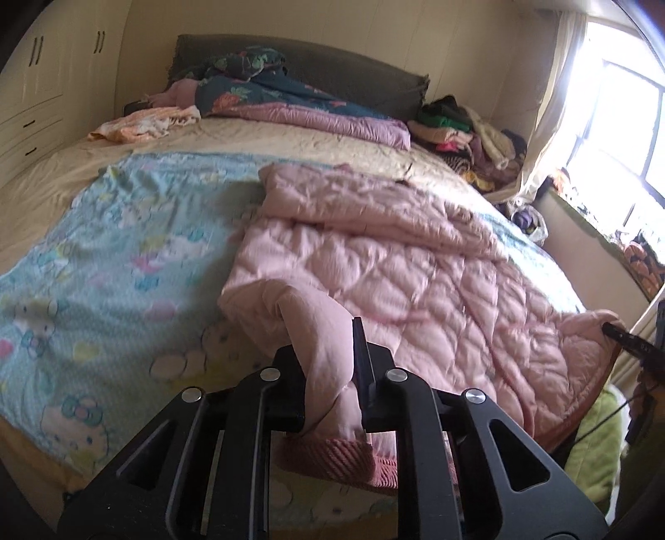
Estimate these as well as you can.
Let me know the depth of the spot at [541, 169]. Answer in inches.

54.8 in from the camera.

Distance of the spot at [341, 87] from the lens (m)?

1.634 m or so.

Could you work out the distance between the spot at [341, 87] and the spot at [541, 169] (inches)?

The distance is about 67.1 in.

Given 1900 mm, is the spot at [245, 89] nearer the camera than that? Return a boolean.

True

